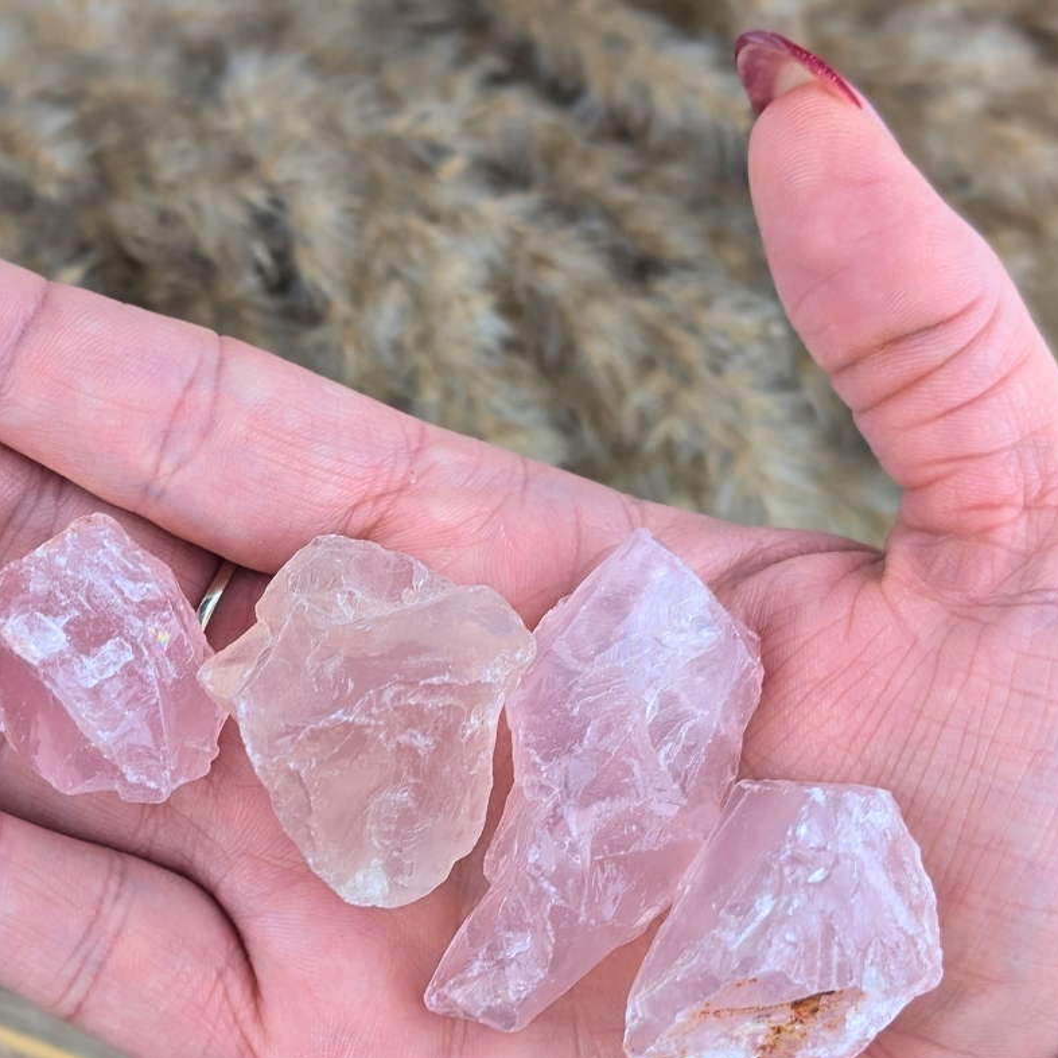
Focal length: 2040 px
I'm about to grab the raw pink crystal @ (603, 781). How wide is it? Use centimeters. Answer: I'd estimate 1.8 centimetres.
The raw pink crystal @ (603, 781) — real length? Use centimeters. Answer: Roughly 4.1 centimetres.
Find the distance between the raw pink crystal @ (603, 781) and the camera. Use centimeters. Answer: 16.9 centimetres, roughly.
